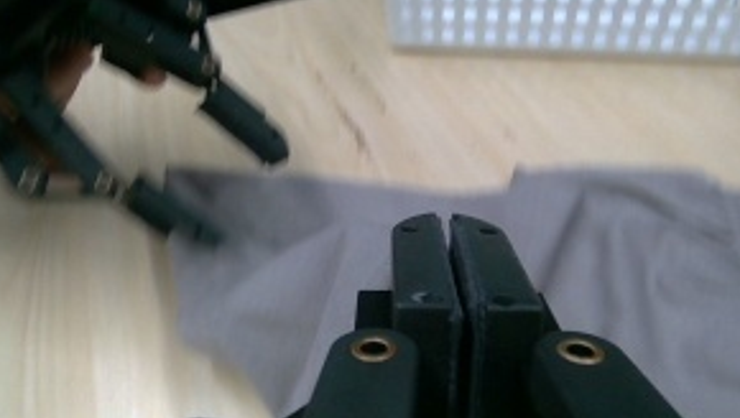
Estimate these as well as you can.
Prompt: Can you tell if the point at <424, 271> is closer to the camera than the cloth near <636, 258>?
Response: Yes

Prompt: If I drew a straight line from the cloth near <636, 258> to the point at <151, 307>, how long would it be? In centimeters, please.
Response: Approx. 22.5 centimeters

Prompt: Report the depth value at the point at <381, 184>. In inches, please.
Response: Approx. 11.7 inches

